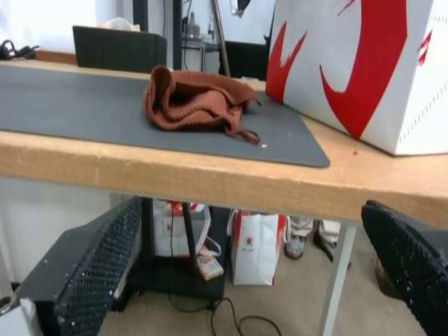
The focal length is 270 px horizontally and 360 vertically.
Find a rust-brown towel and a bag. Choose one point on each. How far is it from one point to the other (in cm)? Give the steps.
Rust-brown towel: pixel (181, 100), depth ≈ 36.2 cm
Bag: pixel (257, 233), depth ≈ 131.1 cm
Offset across the image ≈ 31.2 cm
Depth offset = 131.1 − 36.2 = 94.9 cm
Total distance = √(offset across the image² + depth offset²) = √(31.2² + 94.9²) = 99.9 cm
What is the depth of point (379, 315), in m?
1.30
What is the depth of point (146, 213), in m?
1.22
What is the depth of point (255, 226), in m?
1.30
